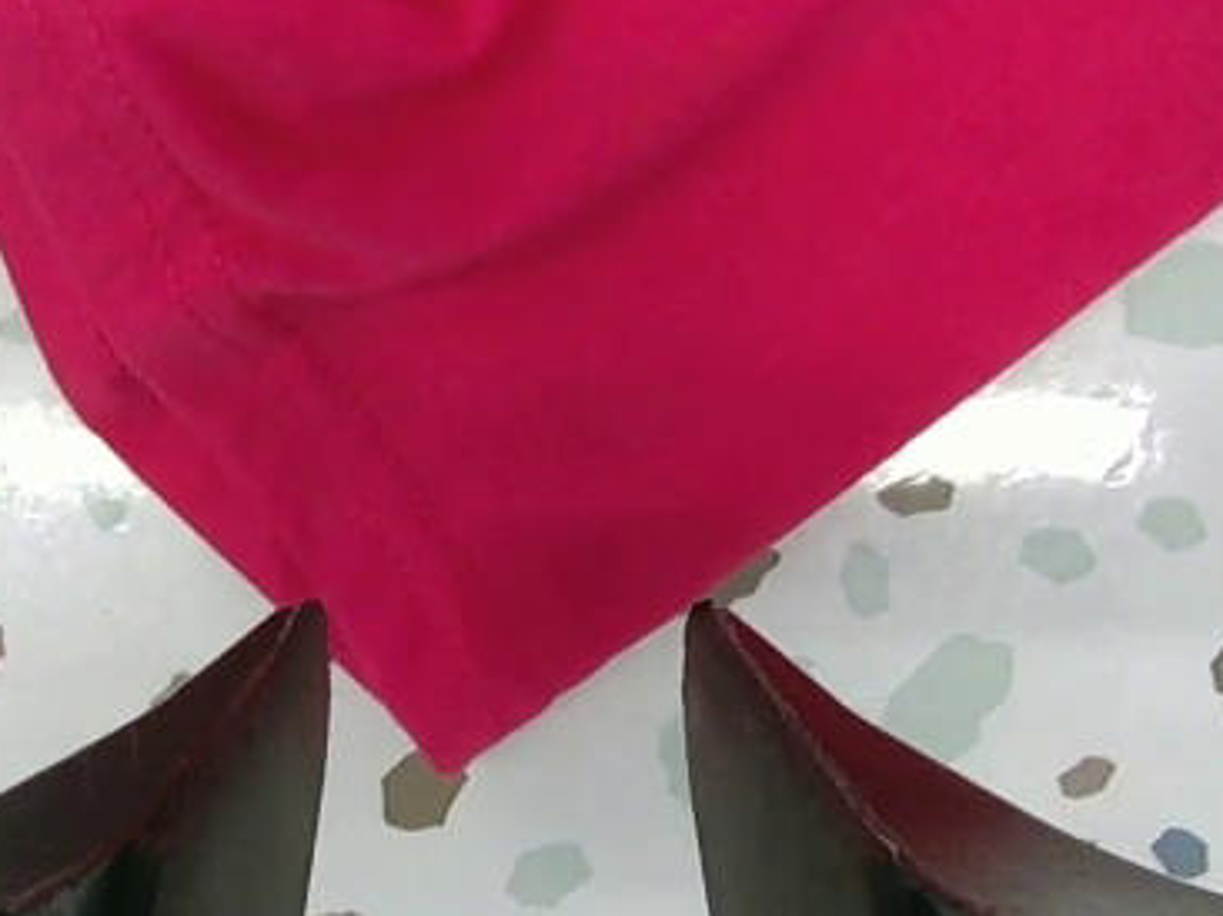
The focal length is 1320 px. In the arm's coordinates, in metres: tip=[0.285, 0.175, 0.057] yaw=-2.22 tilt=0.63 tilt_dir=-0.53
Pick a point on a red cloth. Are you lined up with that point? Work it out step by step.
Red cloth: pixel (529, 105)
Spot straight below the gripper: (530, 539)
Error right in the image ~ 0.001 m
Error up in the image ~ 0.060 m
Image right, in the arm's axes = (cos(yaw), sin(yaw)) = (cos(-2.22), sin(-2.22)) = (-0.605, -0.797)
Image up, in the arm's axes = (-sin(yaw), cos(yaw)) = (0.797, -0.605)
Move = error right * image right + error up * image up = 0.001 * (-0.605, -0.797) + 0.060 * (0.797, -0.605) = (0.047, -0.037) m
Goal = tip + move = (0.285, 0.175) + (0.047, -0.037) = (0.332, 0.138) m
Distance to move = sqrt(0.047**2 + (-0.037)**2) = 0.060 m
Lined up (within 0.02 m)? 0.060 >= 0.02, so no
